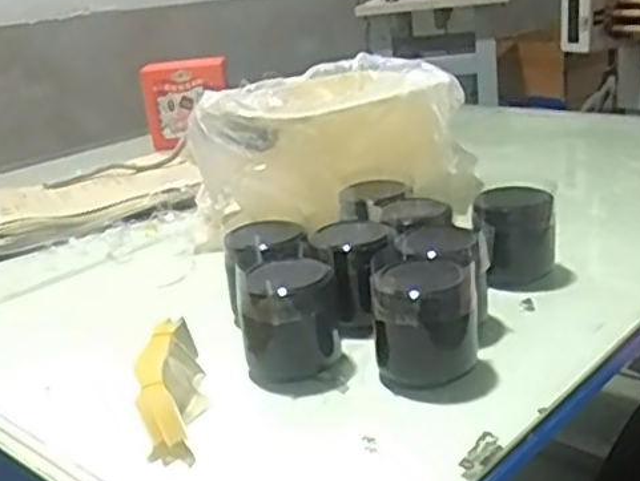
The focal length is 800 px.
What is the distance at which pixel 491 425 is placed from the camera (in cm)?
47.3

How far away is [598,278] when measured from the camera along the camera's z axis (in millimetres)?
652

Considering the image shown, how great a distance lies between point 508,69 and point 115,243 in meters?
1.536

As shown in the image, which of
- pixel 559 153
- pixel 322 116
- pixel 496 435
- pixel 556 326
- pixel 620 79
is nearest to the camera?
pixel 496 435

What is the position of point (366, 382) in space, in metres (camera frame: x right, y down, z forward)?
(0.031, 0.095, 0.535)

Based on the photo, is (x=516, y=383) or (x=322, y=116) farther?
(x=322, y=116)

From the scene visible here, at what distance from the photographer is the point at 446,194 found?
2.736 ft

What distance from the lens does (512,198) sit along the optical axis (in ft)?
2.131

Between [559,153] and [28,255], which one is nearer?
[28,255]

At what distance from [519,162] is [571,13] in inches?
9.42

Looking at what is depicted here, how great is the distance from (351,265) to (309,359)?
8.8cm

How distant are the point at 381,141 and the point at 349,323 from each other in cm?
24.2

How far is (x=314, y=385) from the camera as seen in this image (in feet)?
1.745

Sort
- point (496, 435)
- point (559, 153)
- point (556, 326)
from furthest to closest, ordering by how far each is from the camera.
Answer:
point (559, 153) > point (556, 326) > point (496, 435)

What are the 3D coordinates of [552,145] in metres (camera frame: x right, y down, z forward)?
(0.353, -0.144, 1.208)

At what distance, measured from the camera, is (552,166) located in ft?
3.915

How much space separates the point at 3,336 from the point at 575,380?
0.470 m

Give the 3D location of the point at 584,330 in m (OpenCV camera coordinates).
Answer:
(0.188, 0.064, 0.564)

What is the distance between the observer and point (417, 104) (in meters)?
0.775

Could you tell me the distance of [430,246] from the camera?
57.8 cm

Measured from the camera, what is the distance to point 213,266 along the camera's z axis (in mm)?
757

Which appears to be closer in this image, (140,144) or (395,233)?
(395,233)

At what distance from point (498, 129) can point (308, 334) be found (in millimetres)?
794
